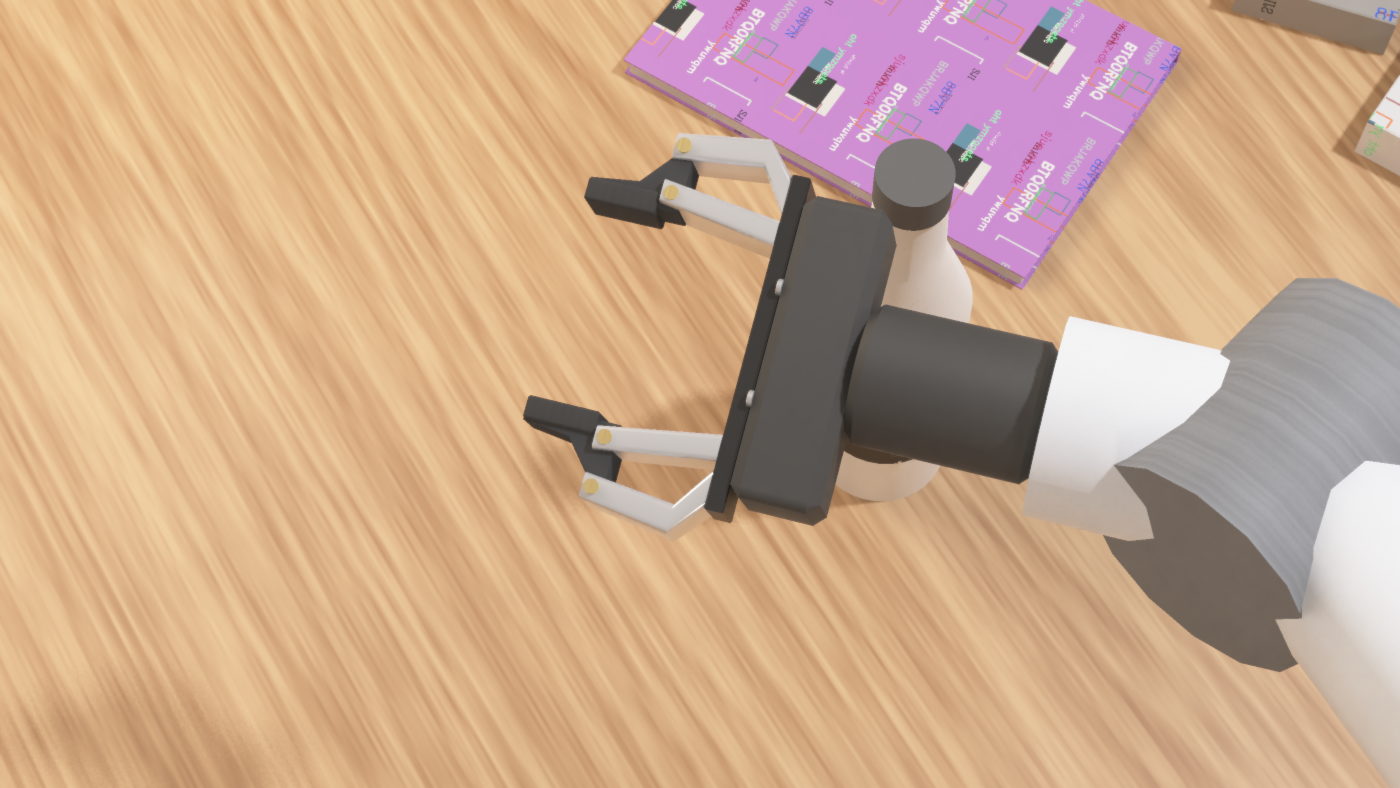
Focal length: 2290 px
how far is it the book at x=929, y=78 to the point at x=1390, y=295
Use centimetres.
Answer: 24.4 cm
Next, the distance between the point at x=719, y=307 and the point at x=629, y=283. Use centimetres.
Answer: 4.5 cm
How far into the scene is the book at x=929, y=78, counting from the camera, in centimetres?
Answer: 113.0 cm
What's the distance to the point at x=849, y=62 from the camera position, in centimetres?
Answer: 113.4 cm
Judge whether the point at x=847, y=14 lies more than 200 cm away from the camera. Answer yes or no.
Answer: No
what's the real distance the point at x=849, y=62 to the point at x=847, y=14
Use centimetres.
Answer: 2.9 cm
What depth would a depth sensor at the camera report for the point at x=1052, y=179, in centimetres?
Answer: 110.2 cm
